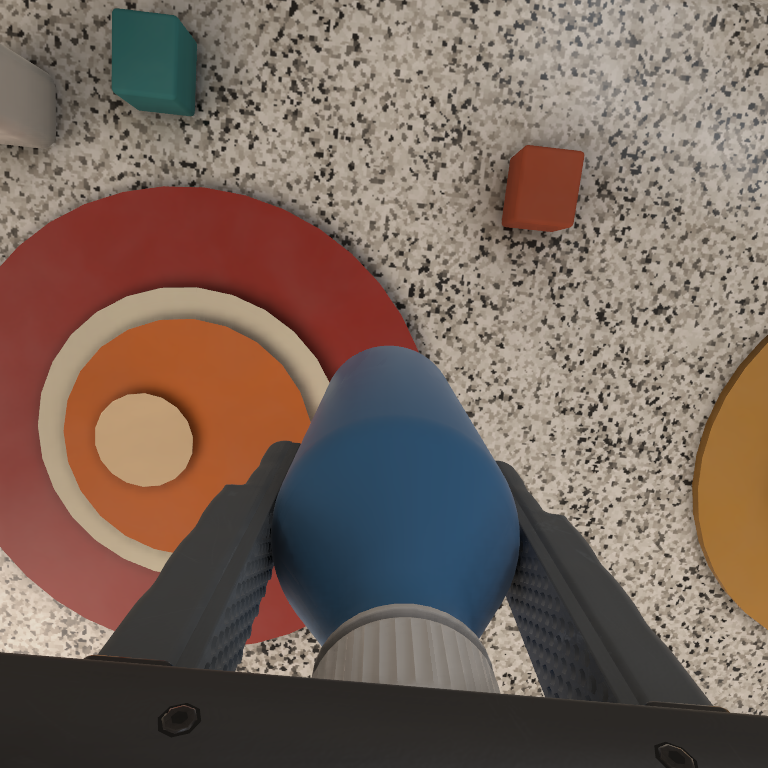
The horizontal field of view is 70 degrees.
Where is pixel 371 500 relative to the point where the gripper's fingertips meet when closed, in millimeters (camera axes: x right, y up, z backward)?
(-5, 11, 85)

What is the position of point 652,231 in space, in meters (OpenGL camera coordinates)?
(0.196, 0.111, -0.398)

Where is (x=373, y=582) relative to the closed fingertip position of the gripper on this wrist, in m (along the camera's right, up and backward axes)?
(-0.004, -0.001, 0.101)

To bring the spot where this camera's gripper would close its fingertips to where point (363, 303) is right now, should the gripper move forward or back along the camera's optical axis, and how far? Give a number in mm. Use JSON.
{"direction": "forward", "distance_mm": 190}

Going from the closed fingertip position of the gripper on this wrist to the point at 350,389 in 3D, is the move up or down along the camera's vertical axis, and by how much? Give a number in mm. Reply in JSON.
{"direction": "up", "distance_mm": 35}

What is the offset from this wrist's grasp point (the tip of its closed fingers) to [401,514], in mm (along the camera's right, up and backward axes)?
(2, 9, 89)

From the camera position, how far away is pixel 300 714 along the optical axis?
65 mm

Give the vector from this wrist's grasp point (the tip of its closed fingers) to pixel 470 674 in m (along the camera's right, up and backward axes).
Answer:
(0.011, -0.006, 0.125)

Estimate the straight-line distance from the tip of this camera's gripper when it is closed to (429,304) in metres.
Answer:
0.22

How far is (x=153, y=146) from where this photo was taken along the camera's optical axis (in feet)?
1.24

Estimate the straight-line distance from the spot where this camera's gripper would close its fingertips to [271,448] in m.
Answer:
0.05

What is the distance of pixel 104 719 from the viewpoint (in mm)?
62

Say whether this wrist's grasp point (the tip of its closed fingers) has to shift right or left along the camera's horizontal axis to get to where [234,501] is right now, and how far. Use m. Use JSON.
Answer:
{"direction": "left", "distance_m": 0.042}

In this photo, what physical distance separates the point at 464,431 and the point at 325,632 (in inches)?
2.53

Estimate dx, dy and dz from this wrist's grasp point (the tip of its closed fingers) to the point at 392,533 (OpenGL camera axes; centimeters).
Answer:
(0.0, 0.6, 9.3)

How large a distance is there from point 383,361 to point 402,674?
0.533 ft

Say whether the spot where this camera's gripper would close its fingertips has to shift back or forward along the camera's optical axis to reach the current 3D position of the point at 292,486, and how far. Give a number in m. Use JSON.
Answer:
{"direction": "back", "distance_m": 0.067}

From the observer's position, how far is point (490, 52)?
0.37 m

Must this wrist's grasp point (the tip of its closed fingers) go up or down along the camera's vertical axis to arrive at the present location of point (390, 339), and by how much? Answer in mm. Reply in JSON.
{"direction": "up", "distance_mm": 69}

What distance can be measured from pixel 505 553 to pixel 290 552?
0.168 feet
